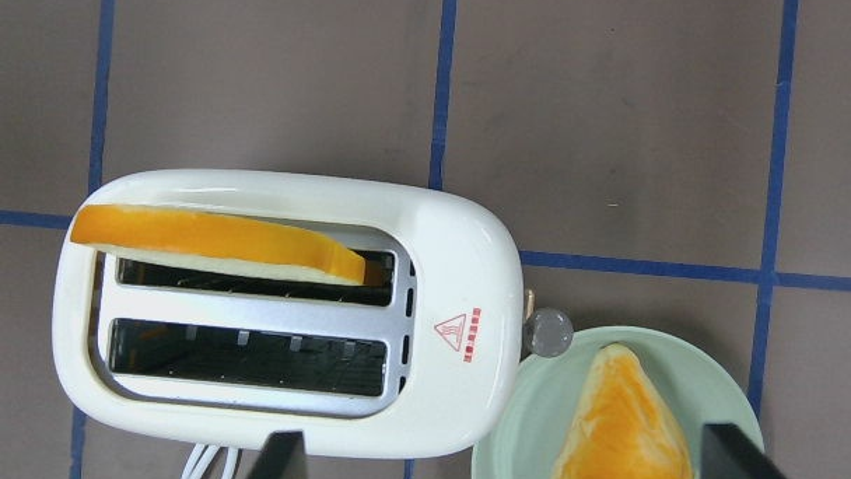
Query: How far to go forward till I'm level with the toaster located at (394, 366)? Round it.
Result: 14 cm
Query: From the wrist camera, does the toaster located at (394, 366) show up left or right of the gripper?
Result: Left
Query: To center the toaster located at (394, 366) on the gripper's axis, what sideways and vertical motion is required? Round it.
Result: Left by 4 cm, down by 3 cm
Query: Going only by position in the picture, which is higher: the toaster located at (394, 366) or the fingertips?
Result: The toaster located at (394, 366)
